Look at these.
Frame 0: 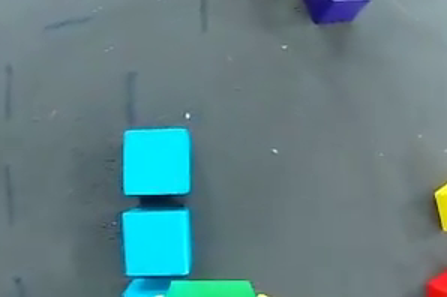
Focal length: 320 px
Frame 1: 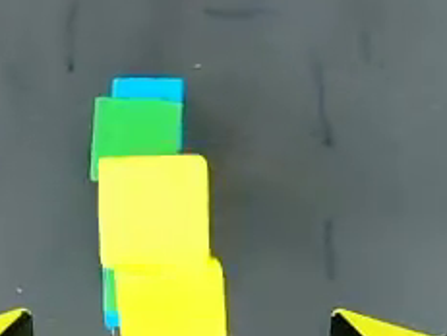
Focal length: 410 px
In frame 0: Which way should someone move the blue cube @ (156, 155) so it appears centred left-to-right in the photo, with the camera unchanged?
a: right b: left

a

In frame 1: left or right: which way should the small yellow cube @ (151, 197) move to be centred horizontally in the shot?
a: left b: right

b

